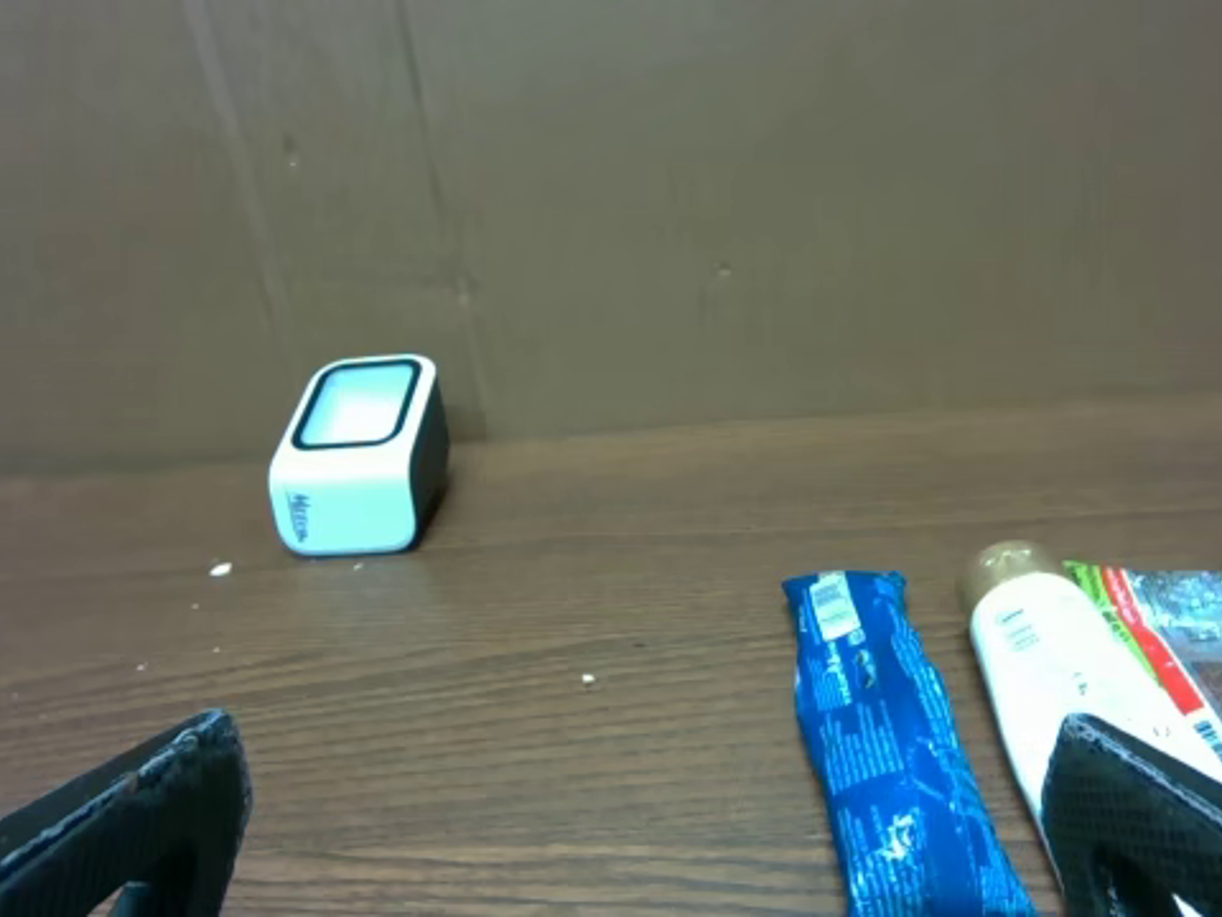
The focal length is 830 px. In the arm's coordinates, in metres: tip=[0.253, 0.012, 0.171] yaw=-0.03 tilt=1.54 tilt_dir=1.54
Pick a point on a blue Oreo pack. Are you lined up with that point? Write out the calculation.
Blue Oreo pack: pixel (917, 844)
Going straight down, the gripper lands: below the image
Gap right in the image ~ 0.068 m
Gap up in the image ~ 0.103 m
Image right, in the arm's axes = (cos(yaw), sin(yaw)) = (cos(-0.03), sin(-0.03)) = (1.000, -0.030)
Image up, in the arm's axes = (-sin(yaw), cos(yaw)) = (0.030, 1.000)
Move = gap right * image right + gap up * image up = 0.068 * (1.000, -0.030) + 0.103 * (0.030, 1.000) = (0.071, 0.101) m
New position = tip + move = (0.253, 0.012) + (0.071, 0.101) = (0.324, 0.113) m
Distance to move = sqrt(0.071**2 + 0.101**2) = 0.123 m
Lined up (within 0.02 m)? 0.123 >= 0.02, so no
